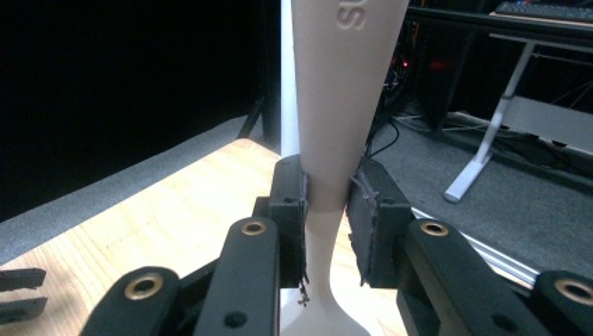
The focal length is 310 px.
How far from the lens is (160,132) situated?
142.4 centimetres

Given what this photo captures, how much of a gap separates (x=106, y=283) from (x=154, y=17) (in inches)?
44.07

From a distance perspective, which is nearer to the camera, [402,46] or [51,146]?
[51,146]

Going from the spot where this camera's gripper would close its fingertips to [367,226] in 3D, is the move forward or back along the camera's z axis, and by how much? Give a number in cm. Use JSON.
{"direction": "back", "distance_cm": 3.2}

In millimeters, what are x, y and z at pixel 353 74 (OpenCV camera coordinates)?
(12, -20, 66)

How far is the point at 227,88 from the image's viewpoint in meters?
1.60

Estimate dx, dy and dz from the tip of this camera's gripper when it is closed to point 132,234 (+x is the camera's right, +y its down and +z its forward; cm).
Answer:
(-26.2, 9.7, 35.5)

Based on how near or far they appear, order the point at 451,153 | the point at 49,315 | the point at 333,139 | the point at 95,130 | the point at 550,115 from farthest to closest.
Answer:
1. the point at 451,153
2. the point at 550,115
3. the point at 95,130
4. the point at 49,315
5. the point at 333,139

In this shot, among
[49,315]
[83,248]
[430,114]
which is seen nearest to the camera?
[49,315]

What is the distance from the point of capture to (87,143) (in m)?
1.22

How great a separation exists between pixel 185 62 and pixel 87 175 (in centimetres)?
64.1

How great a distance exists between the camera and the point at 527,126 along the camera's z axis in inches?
54.11

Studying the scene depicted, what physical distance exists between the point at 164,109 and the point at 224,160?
3.046ft

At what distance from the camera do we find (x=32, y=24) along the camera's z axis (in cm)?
94.2

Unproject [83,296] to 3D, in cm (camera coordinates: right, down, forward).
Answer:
(-27.3, 16.5, 38.7)

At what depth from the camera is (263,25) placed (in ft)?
4.15

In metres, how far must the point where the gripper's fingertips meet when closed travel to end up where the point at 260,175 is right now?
0.48

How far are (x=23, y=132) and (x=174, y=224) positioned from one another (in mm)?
964

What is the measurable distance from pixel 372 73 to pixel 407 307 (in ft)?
0.18

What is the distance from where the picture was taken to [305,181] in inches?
3.51

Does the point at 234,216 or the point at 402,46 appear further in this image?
the point at 402,46

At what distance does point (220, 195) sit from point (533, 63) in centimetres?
149.6

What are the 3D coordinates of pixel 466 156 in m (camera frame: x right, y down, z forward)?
(0.931, -0.063, 1.654)

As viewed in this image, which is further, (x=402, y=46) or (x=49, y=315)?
(x=402, y=46)

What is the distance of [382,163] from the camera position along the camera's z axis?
1.62 meters

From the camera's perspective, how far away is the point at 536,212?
4.309ft

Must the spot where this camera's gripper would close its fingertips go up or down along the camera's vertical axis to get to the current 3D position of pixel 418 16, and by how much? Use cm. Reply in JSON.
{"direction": "up", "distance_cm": 48.1}
